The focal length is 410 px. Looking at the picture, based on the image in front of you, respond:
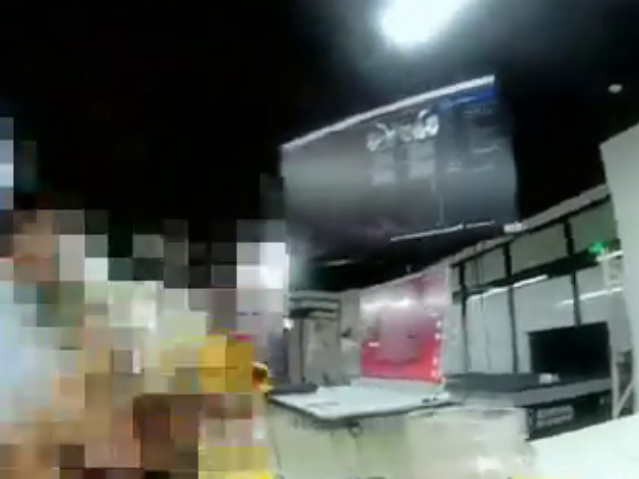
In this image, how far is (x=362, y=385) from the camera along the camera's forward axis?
0.896 meters

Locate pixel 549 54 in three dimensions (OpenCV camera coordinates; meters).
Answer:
(1.338, -1.202, 2.035)

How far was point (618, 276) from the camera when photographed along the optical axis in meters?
2.266

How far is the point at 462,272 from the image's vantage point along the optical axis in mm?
5030

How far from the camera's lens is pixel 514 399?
195.4cm

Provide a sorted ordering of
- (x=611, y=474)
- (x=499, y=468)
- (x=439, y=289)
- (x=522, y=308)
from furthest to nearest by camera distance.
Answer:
(x=522, y=308) → (x=439, y=289) → (x=611, y=474) → (x=499, y=468)

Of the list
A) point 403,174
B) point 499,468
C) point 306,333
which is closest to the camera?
point 499,468

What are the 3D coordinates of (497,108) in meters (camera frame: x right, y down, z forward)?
(0.345, -0.275, 0.737)

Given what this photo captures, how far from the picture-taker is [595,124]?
246.3cm

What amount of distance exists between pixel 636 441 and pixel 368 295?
0.710 metres

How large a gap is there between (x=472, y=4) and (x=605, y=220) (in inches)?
101.34

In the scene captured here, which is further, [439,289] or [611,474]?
[439,289]

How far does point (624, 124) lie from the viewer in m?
2.344

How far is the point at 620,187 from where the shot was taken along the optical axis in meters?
2.363

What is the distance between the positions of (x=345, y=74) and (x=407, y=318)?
212.9 centimetres

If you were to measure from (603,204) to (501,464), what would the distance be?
4.103 meters

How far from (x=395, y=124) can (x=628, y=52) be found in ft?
6.922

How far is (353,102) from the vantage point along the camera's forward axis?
279.0 centimetres

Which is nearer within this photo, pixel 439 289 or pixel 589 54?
pixel 439 289

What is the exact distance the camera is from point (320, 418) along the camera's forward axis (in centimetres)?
56.6

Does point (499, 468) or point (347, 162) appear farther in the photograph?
point (347, 162)

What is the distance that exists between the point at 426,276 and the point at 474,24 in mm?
1906

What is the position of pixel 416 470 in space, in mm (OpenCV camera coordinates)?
(42, 106, 161)
